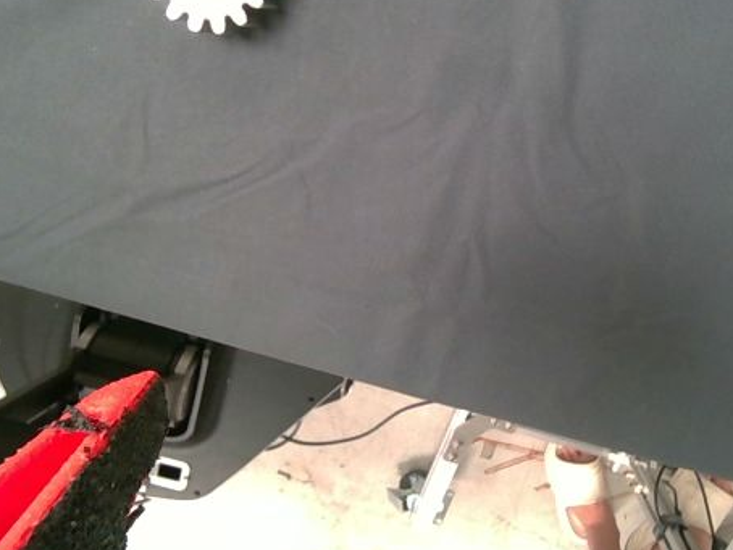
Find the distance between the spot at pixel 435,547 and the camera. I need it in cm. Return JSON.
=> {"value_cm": 153.6}
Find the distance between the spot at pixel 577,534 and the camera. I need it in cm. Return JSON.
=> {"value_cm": 143.3}
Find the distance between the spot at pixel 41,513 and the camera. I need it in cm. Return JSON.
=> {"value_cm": 7.2}
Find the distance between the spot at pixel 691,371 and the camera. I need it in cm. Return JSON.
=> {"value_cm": 32.2}
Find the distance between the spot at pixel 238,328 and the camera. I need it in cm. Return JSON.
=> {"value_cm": 32.1}
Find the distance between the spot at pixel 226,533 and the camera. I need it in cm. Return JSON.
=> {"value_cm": 156.7}
